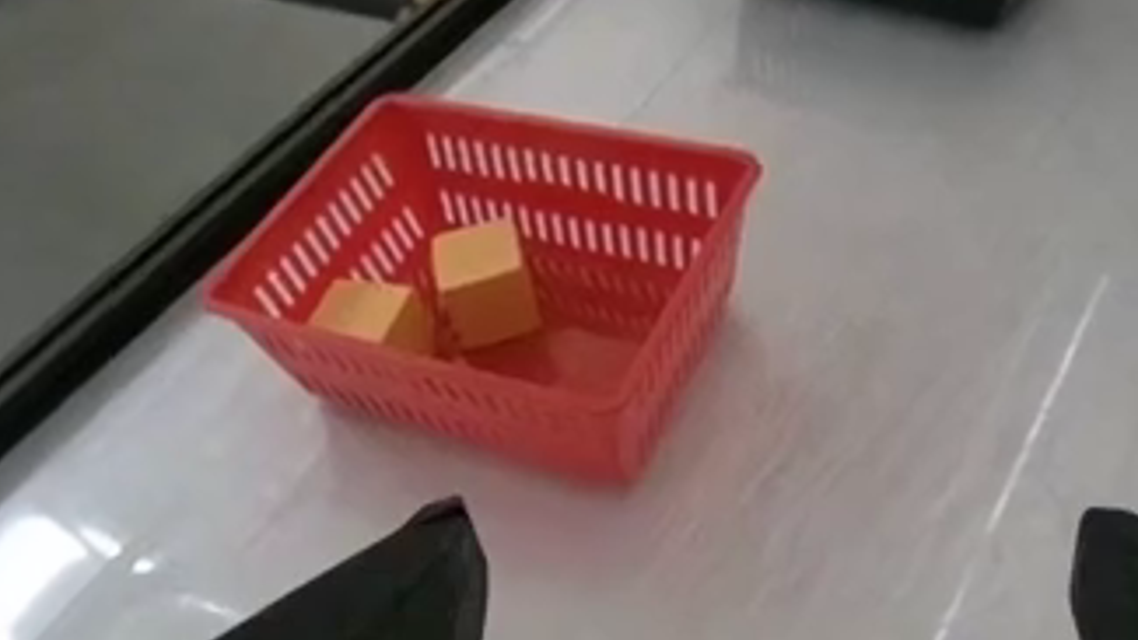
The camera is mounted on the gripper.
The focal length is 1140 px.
Ignore everything else; how wide is the orange block at (488, 306)? -> 31 mm
